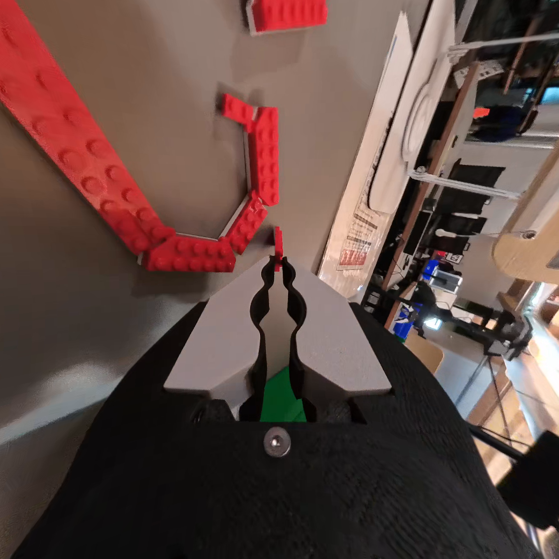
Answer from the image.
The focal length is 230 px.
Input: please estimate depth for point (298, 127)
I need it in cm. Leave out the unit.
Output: 14.8
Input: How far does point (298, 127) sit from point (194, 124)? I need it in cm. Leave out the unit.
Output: 7.5
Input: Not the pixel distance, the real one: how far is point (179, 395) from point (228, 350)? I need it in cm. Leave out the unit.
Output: 1.8
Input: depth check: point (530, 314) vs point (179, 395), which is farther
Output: point (530, 314)
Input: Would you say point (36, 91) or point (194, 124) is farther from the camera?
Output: point (194, 124)
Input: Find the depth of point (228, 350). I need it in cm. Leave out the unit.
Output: 7.6
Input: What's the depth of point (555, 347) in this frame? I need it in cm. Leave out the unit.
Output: 354.3
